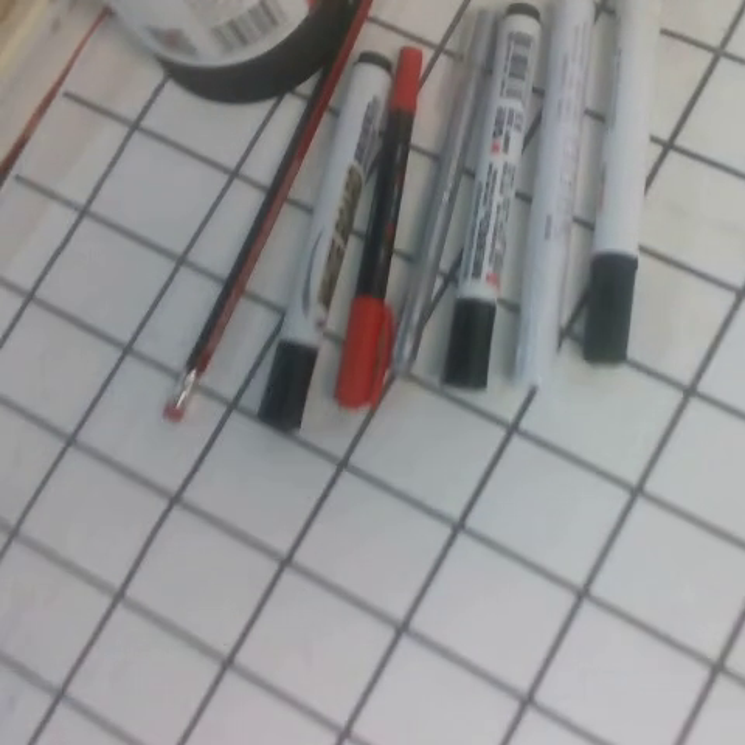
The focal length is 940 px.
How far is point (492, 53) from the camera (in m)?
0.366
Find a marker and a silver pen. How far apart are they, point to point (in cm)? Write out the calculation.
Marker: pixel (516, 61), depth ≈ 34.9 cm
Silver pen: pixel (474, 61), depth ≈ 36.2 cm
Offset across the image ≈ 1.6 cm
Depth offset = 36.2 − 34.9 = 1.3 cm
Distance = √(offset across the image² + depth offset²) = √(1.6² + 1.3²) = 2.1 cm
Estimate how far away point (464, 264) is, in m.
0.335
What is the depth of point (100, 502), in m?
0.350
